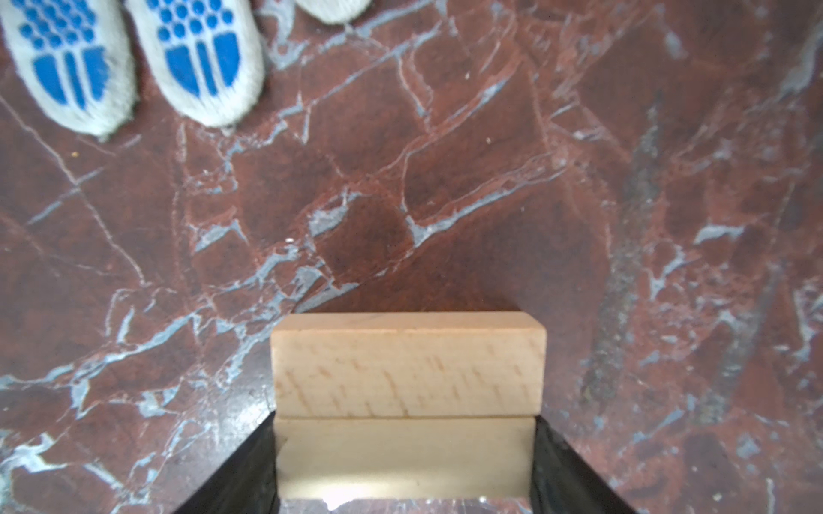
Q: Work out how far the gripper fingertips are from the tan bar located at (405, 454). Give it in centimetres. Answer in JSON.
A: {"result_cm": 1.3}
